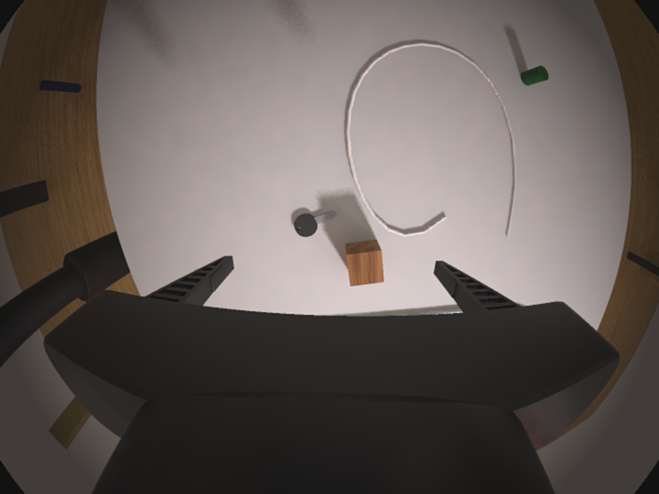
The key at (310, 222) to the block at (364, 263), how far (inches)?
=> approx. 2.4in
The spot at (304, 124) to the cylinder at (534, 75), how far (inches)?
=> approx. 9.4in
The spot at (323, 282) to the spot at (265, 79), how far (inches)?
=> approx. 8.0in
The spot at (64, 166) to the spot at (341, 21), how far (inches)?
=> approx. 72.7in
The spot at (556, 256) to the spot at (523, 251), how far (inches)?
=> approx. 2.8in
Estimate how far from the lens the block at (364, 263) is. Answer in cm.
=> approx. 20.0cm
